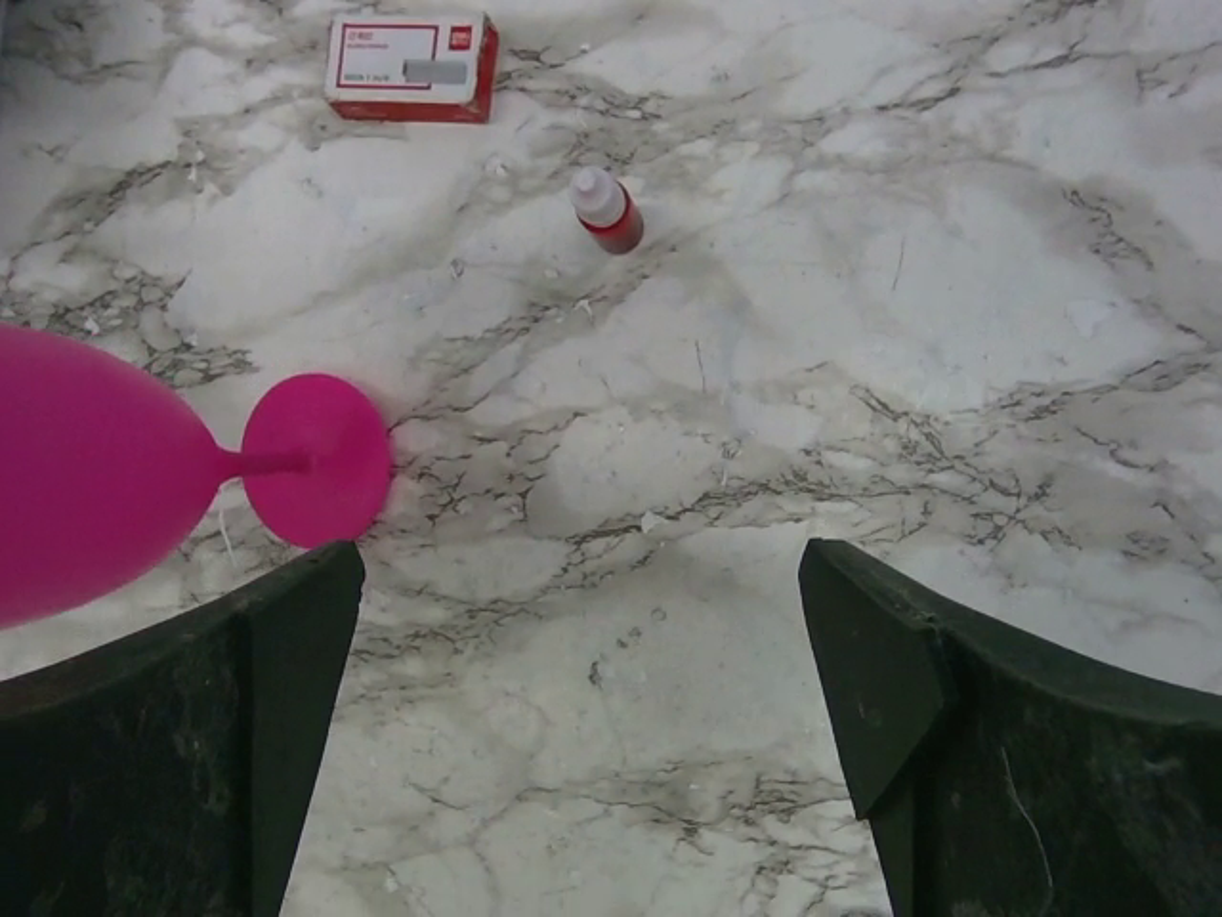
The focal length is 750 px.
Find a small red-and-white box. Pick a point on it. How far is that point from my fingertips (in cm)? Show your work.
Where the fingertips would meet: pixel (580, 554), depth ≈ 14.9 cm
Small red-and-white box: pixel (396, 67), depth ≈ 30.7 cm
Ahead = object depth − fingertip depth = 30.7 − 14.9 = 15.8 cm
Right of the fingertips ≈ -8.3 cm
Down from the fingertips ≈ -18.0 cm
Straight-line distance = √(ahead² + right² + down²) = √(15.8² + (-8.3)² + (-18.0)²) = 25.3 cm
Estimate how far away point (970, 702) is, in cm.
8.4
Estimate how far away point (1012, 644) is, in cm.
9.1
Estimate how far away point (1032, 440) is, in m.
0.274
